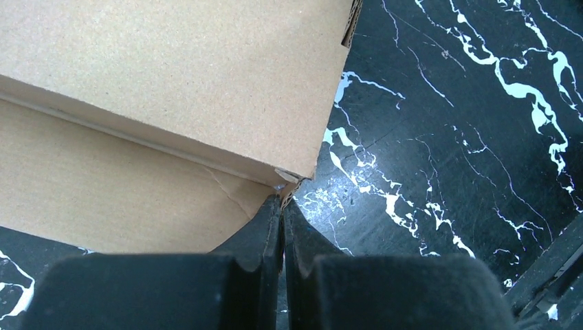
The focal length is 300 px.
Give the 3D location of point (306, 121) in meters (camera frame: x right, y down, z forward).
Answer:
(0.009, -0.020, 0.129)

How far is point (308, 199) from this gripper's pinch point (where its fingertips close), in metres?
0.045

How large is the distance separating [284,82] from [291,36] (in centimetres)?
2.1

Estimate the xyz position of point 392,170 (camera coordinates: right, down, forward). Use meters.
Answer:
(0.072, 0.002, 0.202)

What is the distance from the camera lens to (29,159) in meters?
0.165

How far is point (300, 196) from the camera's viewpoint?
19.0 cm

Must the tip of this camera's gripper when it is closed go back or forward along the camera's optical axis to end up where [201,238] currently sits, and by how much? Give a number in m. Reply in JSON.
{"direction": "forward", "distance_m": 0.028}

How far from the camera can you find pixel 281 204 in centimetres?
14.2

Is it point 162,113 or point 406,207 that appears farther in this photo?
point 406,207

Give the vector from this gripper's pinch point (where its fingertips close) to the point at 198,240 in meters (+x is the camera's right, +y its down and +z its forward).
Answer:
(-0.050, 0.026, 0.027)

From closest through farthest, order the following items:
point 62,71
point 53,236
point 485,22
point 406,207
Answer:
point 62,71 → point 53,236 → point 406,207 → point 485,22

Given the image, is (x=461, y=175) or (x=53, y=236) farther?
(x=461, y=175)

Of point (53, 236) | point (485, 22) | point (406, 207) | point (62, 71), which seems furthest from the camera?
point (485, 22)

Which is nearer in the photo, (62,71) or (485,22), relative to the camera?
(62,71)

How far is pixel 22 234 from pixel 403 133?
237 millimetres

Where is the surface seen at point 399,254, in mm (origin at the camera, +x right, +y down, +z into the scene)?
(76, 58, 199)

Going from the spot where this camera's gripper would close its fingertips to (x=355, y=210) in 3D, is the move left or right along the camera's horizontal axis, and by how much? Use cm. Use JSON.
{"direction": "right", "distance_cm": 4.8}

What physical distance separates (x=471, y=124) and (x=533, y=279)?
4.94 inches

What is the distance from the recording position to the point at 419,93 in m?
0.209

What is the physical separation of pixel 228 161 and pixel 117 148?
78 mm

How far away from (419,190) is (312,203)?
7.7cm

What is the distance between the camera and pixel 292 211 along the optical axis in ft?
0.388

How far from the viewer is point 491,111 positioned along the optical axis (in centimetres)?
22.0

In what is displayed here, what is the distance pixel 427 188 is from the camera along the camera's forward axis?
206 mm

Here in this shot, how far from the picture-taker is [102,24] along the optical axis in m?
0.123

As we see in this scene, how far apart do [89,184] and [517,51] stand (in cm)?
31.5

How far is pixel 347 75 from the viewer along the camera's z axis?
0.658 ft
